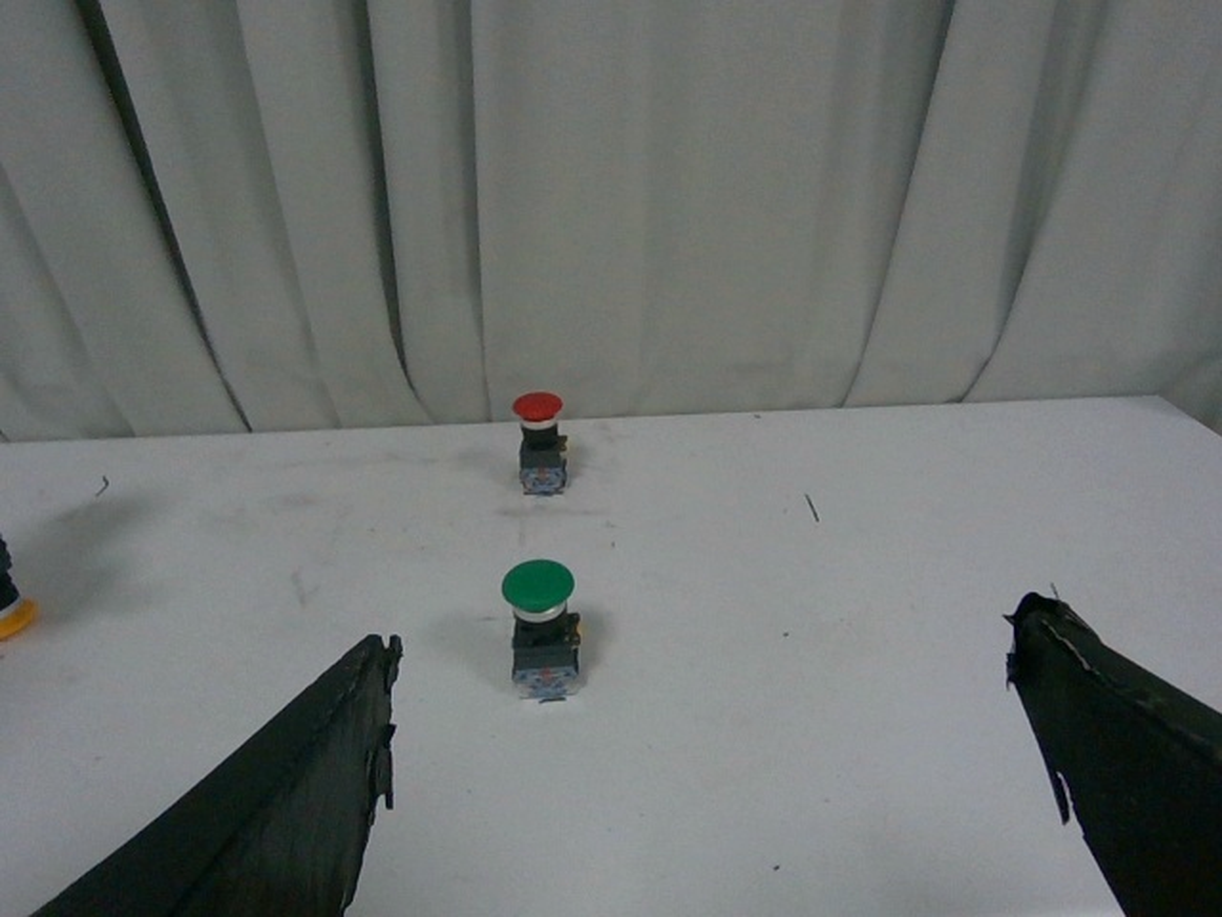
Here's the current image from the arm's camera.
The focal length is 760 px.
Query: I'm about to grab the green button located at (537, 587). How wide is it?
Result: approx. 3.9 centimetres
